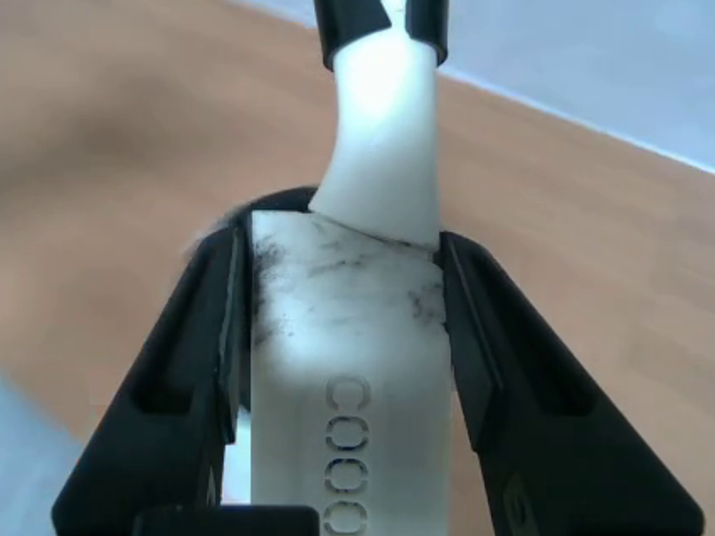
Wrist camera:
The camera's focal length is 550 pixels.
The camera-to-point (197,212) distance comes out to 52.7 centimetres.
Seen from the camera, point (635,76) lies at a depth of 56.3 centimetres.
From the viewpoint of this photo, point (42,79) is 65.8 centimetres away.
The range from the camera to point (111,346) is 42.6 centimetres.
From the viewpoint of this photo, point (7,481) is 109.3 centimetres away.
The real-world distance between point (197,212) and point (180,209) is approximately 1.8 centimetres.
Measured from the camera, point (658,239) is 54.8 centimetres away.
